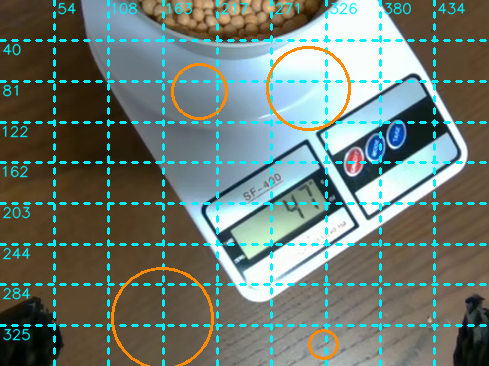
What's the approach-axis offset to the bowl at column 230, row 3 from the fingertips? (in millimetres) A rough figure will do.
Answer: 143
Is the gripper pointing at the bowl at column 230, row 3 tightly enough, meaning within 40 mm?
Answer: no
